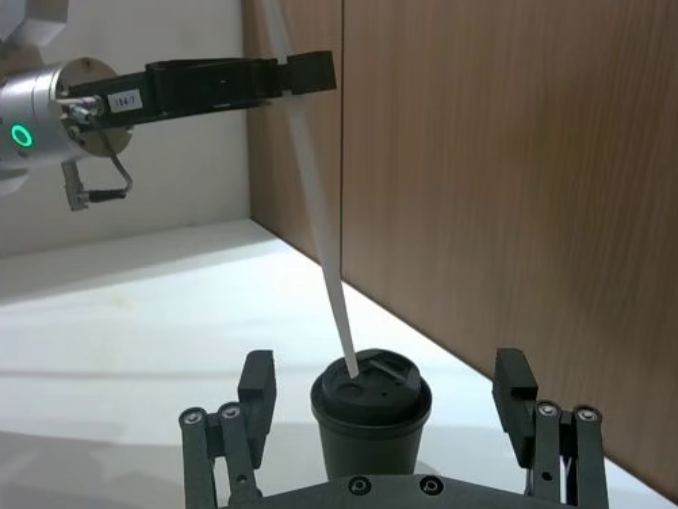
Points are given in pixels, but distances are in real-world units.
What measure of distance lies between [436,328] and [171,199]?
2.000 ft

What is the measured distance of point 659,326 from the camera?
1.310ft

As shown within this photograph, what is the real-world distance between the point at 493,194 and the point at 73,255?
2.390 ft

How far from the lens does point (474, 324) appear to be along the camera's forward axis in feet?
1.915

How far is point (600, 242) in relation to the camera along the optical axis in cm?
43.0

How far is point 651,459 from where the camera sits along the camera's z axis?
1.399 ft

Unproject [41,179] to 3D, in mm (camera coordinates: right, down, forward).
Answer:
(-507, -128, 910)

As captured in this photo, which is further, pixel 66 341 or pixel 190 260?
pixel 190 260

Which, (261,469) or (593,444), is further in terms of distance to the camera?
(261,469)

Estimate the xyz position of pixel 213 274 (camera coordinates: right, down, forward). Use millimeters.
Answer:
(-195, 30, 834)

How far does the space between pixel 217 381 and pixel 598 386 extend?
0.376 m

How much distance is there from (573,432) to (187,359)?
534 mm

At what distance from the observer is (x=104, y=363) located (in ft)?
2.007

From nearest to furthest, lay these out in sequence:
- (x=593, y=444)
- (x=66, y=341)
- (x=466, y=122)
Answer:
(x=593, y=444), (x=466, y=122), (x=66, y=341)

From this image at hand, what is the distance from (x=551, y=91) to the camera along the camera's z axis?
0.440 metres

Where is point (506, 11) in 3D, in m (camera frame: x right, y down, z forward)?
(0.148, -0.215, 0.461)

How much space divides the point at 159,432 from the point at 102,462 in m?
0.053

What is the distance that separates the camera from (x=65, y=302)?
0.754 meters

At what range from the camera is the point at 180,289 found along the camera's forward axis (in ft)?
2.589

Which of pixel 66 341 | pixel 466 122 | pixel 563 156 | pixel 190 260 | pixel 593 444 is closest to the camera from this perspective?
pixel 593 444

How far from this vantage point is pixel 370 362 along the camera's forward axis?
40.5 cm

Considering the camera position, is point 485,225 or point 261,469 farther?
point 485,225

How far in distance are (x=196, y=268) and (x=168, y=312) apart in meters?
0.147
